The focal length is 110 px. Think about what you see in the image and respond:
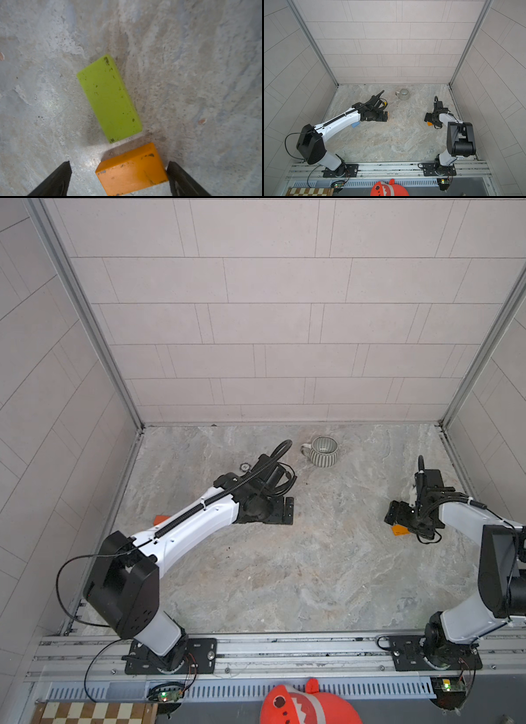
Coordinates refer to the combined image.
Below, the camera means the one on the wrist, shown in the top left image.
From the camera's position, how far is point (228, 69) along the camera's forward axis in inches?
3.53

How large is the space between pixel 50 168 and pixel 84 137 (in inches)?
2.44

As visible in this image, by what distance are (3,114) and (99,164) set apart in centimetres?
12.6

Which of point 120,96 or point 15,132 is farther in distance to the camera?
point 15,132

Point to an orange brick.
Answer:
[131, 169]

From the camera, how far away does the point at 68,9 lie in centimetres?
9.2

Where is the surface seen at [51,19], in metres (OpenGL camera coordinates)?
(-0.070, 0.065, -0.094)

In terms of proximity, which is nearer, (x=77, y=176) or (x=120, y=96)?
(x=120, y=96)

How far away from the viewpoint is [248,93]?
0.298ft

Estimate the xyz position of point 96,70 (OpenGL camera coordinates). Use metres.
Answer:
(-0.027, 0.019, -0.082)

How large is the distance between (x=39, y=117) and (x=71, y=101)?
0.044 meters

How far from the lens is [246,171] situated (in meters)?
0.098

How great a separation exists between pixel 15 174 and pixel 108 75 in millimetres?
178

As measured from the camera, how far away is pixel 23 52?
3.92 inches

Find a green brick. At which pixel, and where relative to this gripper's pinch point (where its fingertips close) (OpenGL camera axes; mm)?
(109, 98), offset (-5, 56, 6)

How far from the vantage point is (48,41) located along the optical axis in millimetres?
97

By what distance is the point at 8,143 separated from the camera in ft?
0.379

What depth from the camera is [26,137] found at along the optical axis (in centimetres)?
11.2
